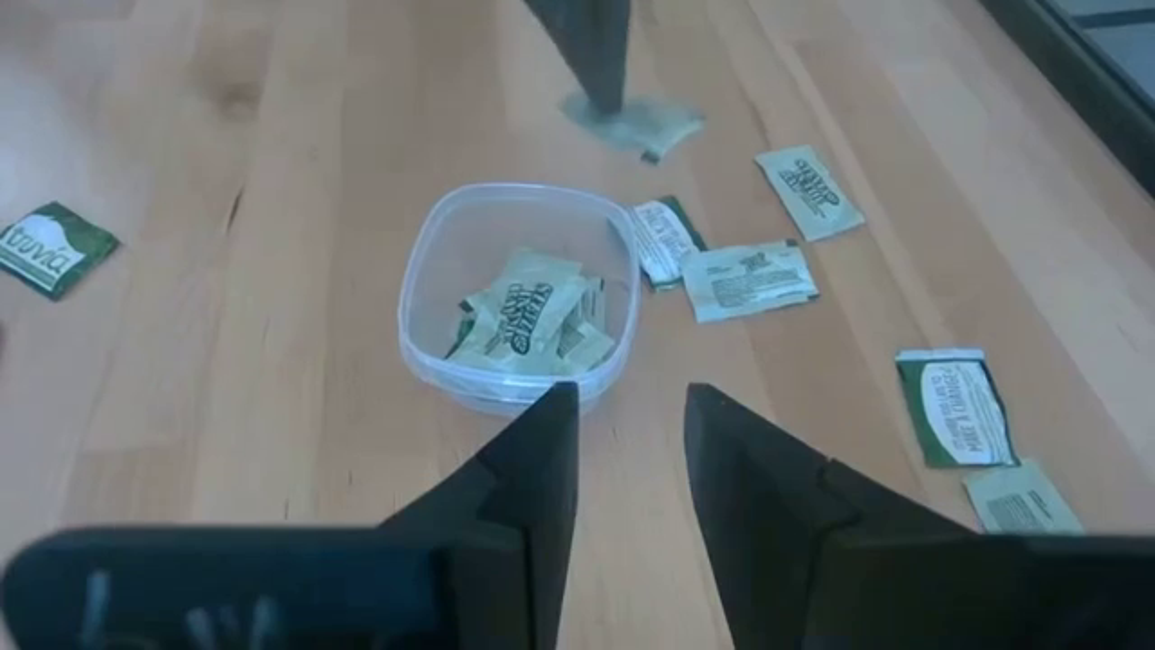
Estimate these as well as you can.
Based on this photo, what's the distance between the green-and-white sachet seen at (948, 385) and the packet seen at (744, 280)? Reply in plain English.
=> Somewhere around 97 mm.
how long is the packet seen at (744, 280)
Reply in plain English.
=> I'd say 59 mm.
What depth does the camera see the green-and-white sachet seen at (948, 385) at? Reply in plain English.
=> Somewhere near 248 mm.
